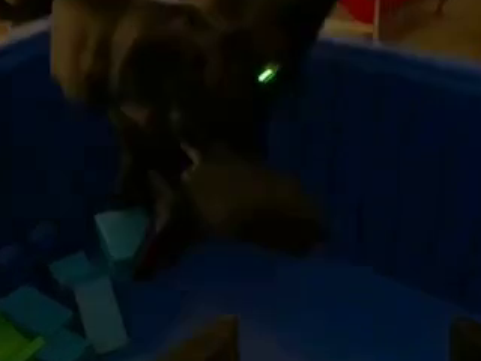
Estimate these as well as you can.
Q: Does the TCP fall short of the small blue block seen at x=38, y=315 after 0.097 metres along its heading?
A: yes
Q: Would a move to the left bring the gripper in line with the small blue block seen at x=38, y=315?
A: yes
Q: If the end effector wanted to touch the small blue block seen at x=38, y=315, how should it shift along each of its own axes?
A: 0.216 metres to the left; 0.117 metres down; 0.236 metres forward
